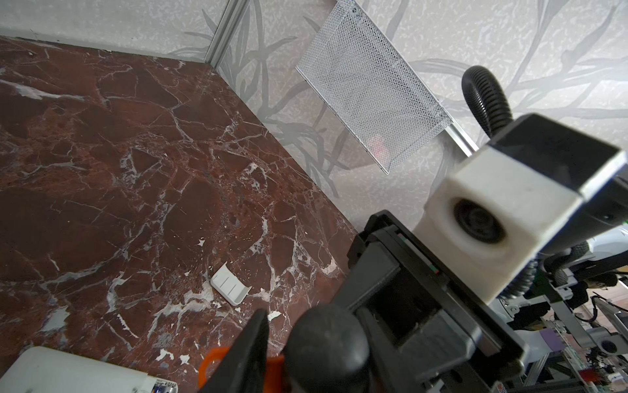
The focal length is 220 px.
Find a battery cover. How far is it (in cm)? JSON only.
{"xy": [231, 284], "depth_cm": 33.5}
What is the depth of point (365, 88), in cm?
58.6
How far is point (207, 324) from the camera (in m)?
0.288
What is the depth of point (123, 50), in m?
0.463
